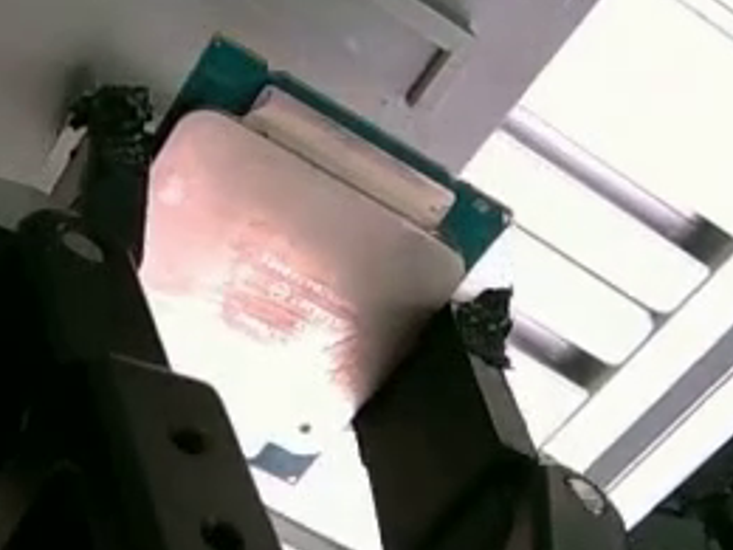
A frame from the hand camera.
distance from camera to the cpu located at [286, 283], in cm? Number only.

14

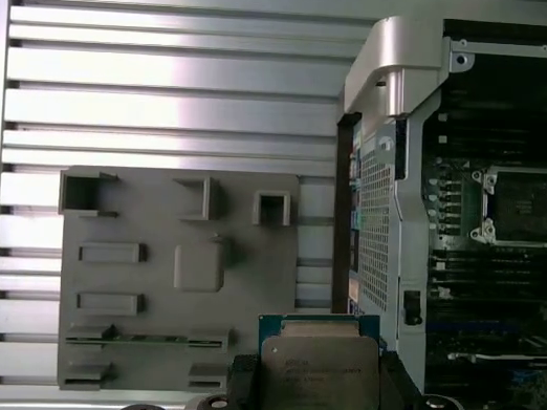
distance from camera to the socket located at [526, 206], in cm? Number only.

38

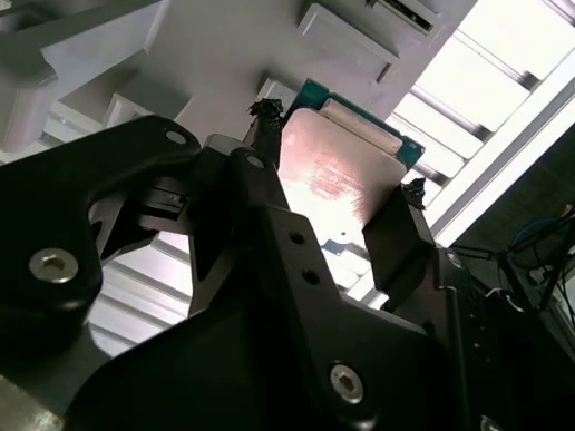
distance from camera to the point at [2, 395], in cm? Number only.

6

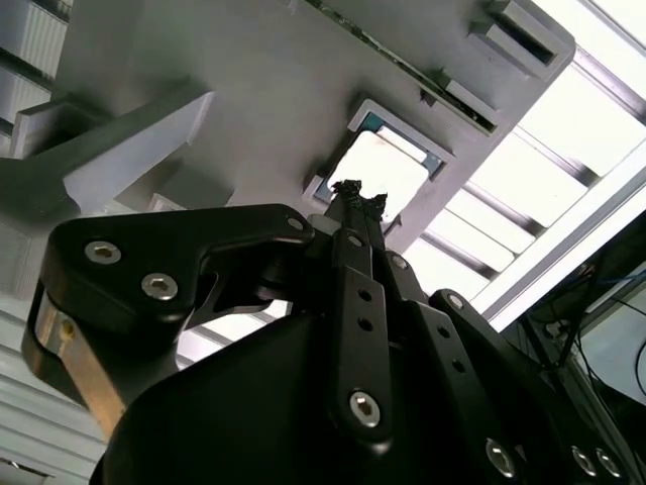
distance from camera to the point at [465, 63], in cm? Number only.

19

